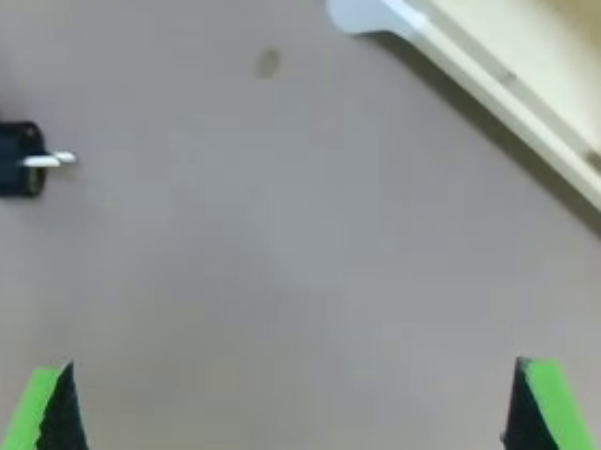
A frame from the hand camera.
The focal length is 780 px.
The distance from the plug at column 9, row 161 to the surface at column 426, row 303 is 0.22 metres.
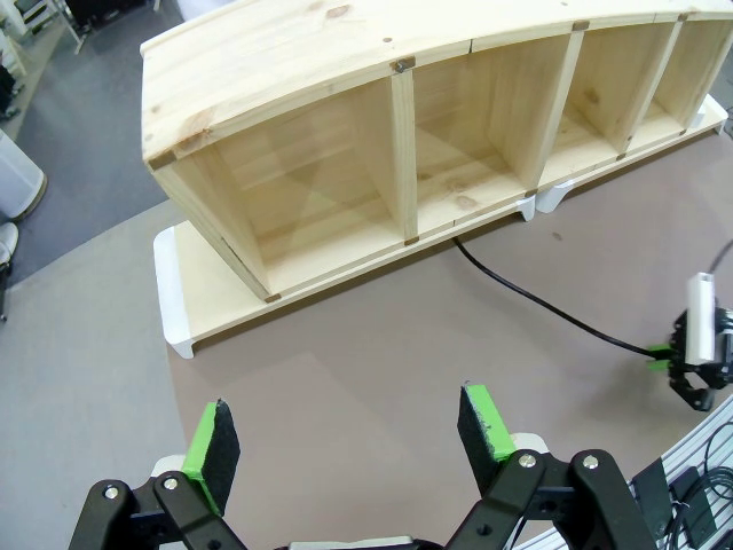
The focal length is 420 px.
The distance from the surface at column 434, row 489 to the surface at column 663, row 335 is 0.39 metres.
